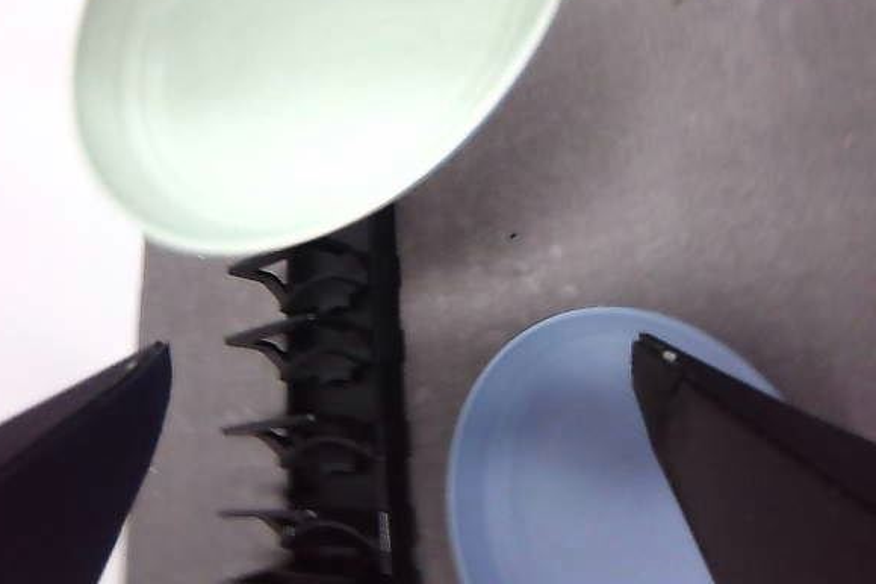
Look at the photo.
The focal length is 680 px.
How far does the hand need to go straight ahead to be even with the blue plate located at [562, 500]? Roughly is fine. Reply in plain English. In the pointing direction, the distance still to close between the jaws and the blue plate located at [562, 500] is 0.18 m.
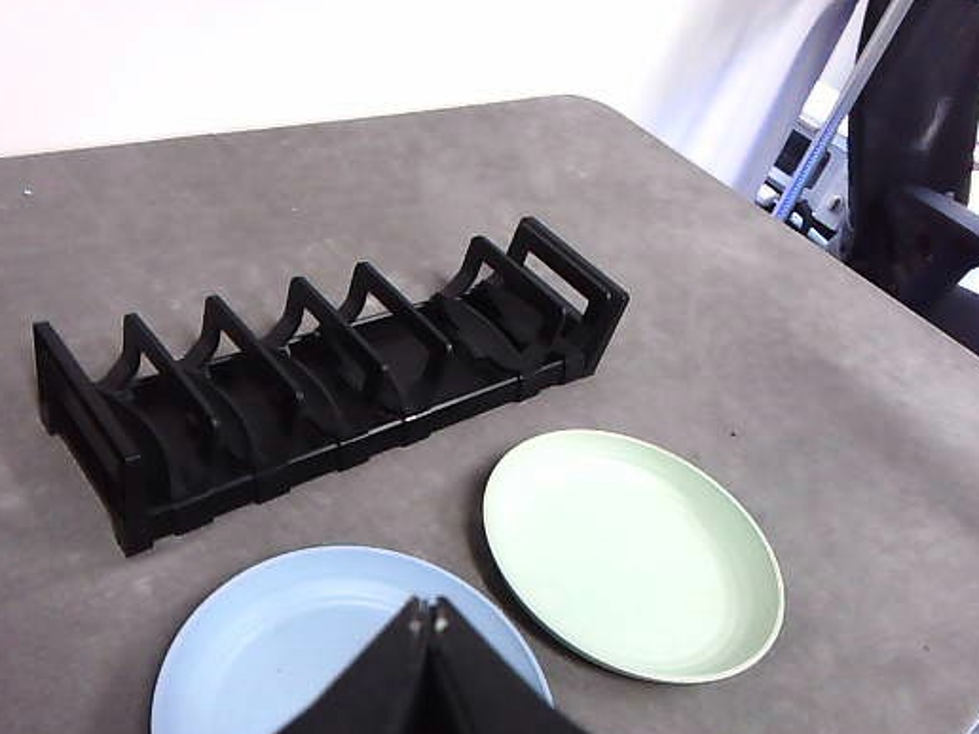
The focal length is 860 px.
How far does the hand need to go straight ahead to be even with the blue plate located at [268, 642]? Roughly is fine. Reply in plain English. In the pointing direction, the distance still to close between the jaws and the blue plate located at [268, 642] is 0.28 m.
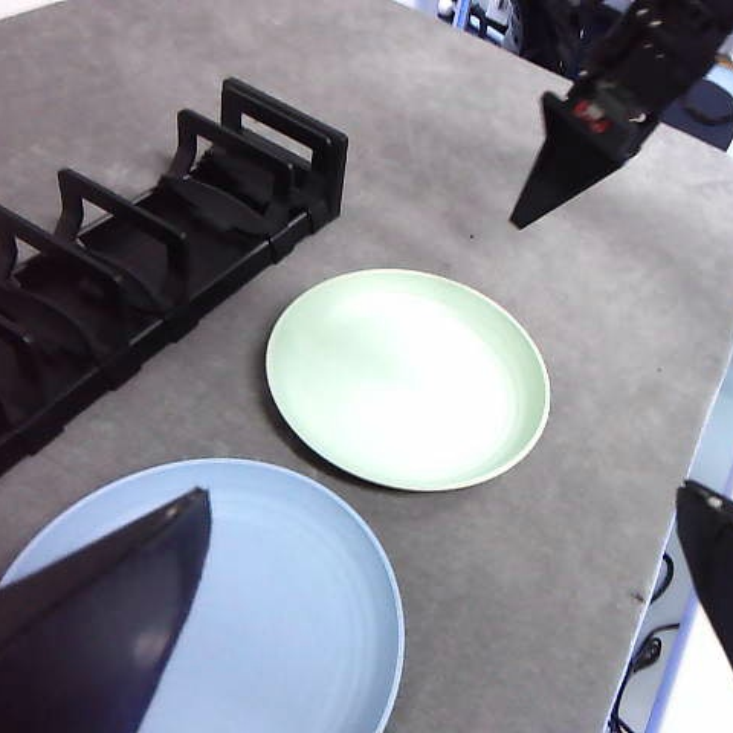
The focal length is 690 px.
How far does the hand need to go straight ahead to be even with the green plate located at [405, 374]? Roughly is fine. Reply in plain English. In the pointing direction, the distance still to close between the jaws and the green plate located at [405, 374] is 0.36 m.
